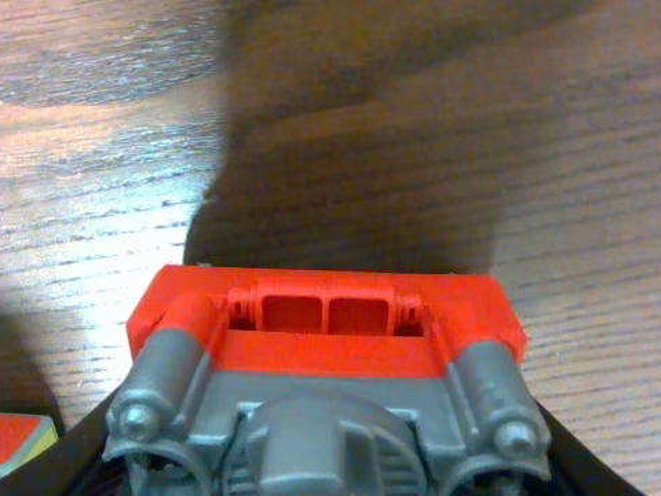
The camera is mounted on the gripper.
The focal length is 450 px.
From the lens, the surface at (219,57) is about 86 millimetres away.
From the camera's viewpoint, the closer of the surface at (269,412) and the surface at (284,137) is the surface at (269,412).
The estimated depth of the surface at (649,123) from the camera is 91 millimetres.
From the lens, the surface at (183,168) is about 95 millimetres away.
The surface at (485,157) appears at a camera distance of 94 millimetres.
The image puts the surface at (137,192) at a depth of 97 millimetres.
